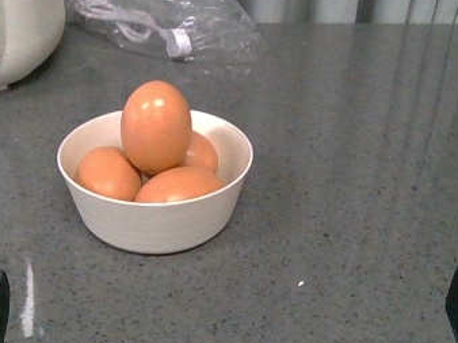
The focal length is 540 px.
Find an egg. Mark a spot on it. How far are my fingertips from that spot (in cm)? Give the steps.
Where the fingertips would meet: at (215, 284), depth ≈ 10.0 cm
Egg: at (155, 118), depth ≈ 31.0 cm
Ahead = object depth - fingertip depth = 31.0 - 10.0 = 21.0 cm
Right of the fingertips ≈ -1.8 cm
Down from the fingertips ≈ -4.8 cm
Distance = √(ahead² + right² + down²) = √(21.0² + (-1.8)² + (-4.8)²) = 21.6 cm
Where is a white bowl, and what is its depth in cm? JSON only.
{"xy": [125, 224], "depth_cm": 29.7}
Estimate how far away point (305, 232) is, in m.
0.338
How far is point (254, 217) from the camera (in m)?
0.350
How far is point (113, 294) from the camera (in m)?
0.292
